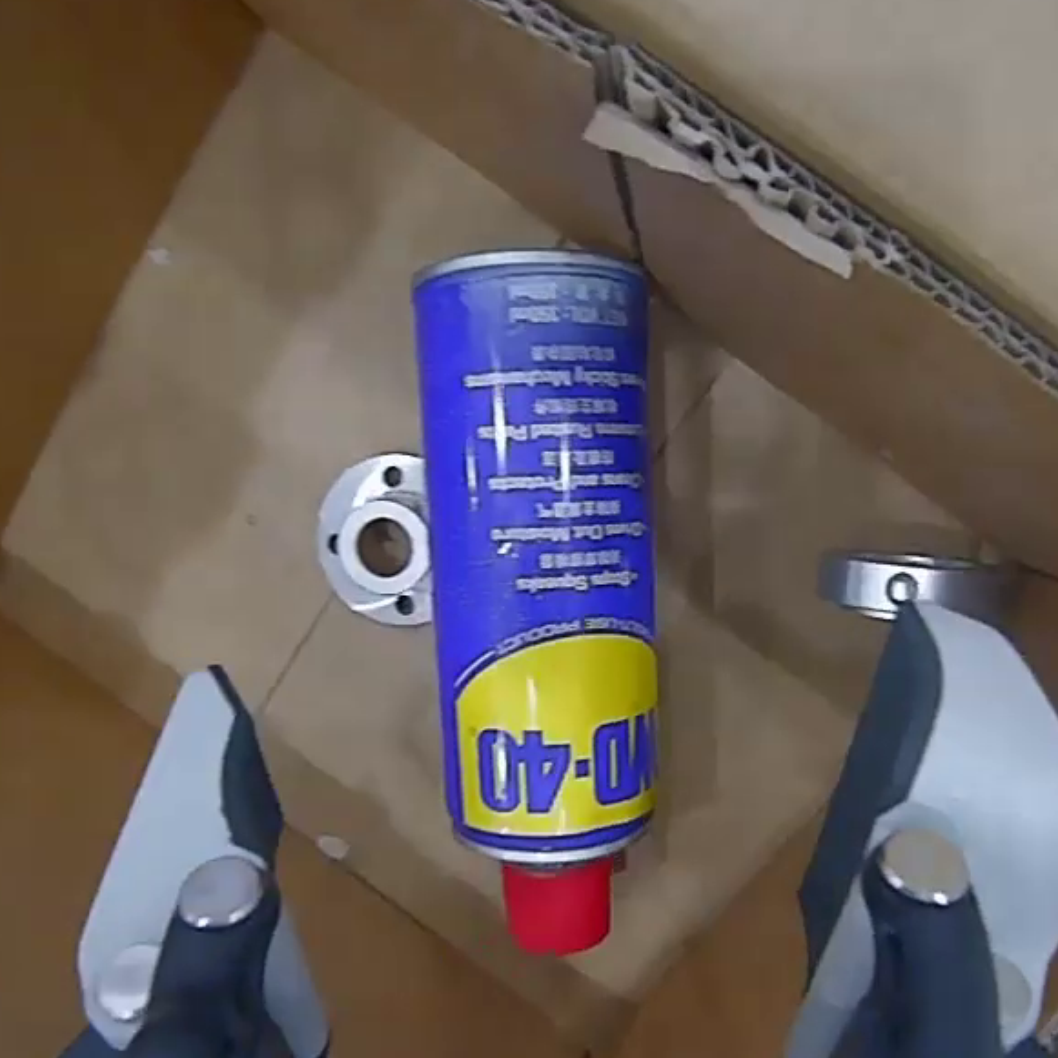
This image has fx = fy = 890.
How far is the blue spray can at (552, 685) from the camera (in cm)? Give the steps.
Actual span: about 19.7 cm
Endpoints: (528, 250), (568, 957)
Span in pixels = sqrt((568 - 528)^2 + (957 - 250)^2) = 708 px
Distance from the camera = focal length * actual span / span in pixels = 890 * 19.7 / 708 = 24.8 cm
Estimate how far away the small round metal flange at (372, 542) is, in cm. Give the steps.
Actual span: about 5.4 cm
Endpoints: (366, 459), (378, 622)
Span in pixels = sqrt((378 - 366)^2 + (622 - 459)^2) = 163 px
Distance from the camera = focal length * actual span / span in pixels = 890 * 5.4 / 163 = 29.5 cm
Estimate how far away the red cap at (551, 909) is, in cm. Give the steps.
Actual span: about 3.1 cm
Endpoints: (507, 912), (611, 906)
Span in pixels = sqrt((611 - 507)^2 + (912 - 906)^2) = 104 px
Distance from the camera = focal length * actual span / span in pixels = 890 * 3.1 / 104 = 26.5 cm
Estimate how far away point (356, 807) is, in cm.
31.8
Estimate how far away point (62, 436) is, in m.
0.309
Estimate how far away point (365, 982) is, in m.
0.279
